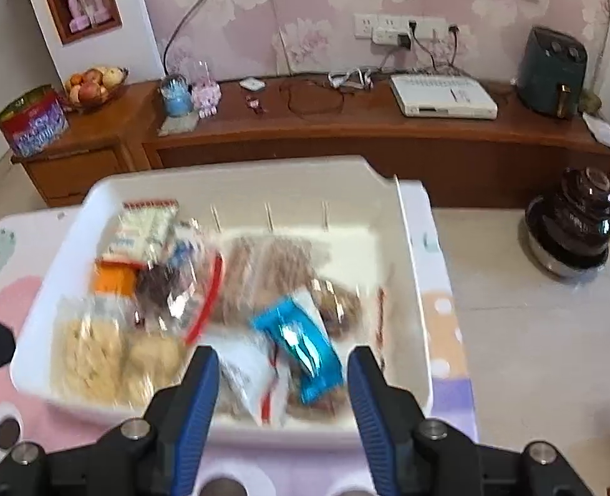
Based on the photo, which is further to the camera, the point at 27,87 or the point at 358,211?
the point at 27,87

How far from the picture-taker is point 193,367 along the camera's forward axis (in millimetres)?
106

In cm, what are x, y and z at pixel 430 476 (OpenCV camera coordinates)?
(2.7, 4.8, 6.7)

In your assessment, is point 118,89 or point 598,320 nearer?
point 598,320

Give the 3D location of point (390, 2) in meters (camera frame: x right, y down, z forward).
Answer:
(0.318, -0.873, 1.135)

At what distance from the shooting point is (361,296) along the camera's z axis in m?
0.359

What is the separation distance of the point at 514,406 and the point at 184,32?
1670mm

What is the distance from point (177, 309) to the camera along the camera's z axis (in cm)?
31.9

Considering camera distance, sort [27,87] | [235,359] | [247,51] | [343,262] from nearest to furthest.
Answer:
[235,359]
[343,262]
[247,51]
[27,87]

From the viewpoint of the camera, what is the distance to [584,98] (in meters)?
1.126

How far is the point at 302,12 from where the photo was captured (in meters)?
1.188

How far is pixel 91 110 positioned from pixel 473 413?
1.396 m

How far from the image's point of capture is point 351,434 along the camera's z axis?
0.209 m

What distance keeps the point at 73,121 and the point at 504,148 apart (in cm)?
147.8

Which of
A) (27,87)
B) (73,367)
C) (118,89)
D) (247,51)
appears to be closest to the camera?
(73,367)

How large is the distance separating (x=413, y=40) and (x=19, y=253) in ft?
4.551

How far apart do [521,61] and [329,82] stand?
806 millimetres

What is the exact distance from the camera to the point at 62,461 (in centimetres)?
6.5

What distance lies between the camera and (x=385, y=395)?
0.094m

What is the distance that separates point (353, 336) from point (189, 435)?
0.840 feet

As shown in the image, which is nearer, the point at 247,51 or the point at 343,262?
the point at 343,262

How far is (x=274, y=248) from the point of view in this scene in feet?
1.132

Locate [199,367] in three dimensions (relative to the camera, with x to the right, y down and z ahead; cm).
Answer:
(-3.1, 3.6, 10.7)
